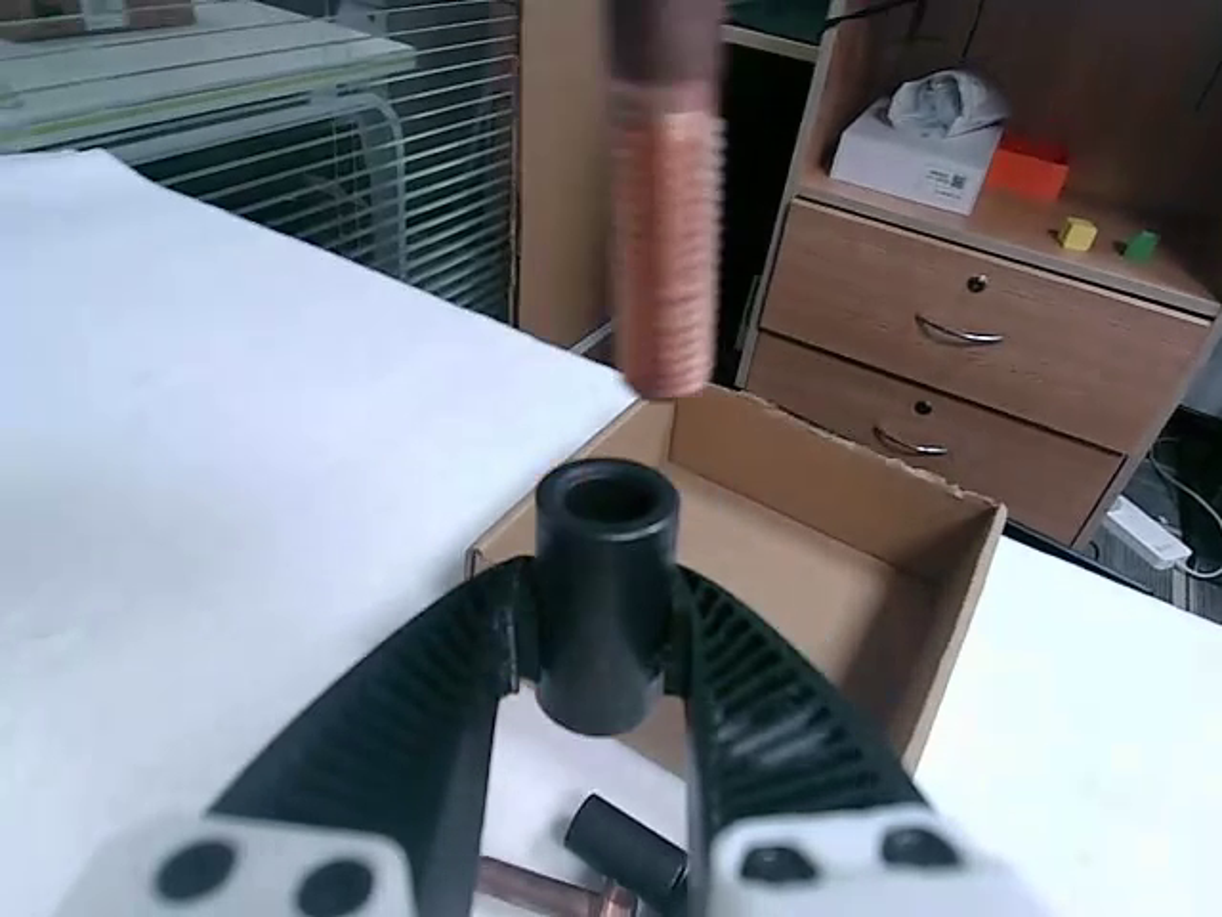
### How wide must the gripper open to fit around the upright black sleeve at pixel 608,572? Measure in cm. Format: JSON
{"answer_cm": 1.9}

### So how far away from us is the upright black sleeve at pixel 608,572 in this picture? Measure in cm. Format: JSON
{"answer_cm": 11.5}

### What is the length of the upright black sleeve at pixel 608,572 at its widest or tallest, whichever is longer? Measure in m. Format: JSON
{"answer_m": 0.043}

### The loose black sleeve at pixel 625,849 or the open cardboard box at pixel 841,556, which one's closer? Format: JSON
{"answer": "loose black sleeve"}

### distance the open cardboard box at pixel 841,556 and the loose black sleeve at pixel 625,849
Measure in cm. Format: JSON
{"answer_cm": 18.0}

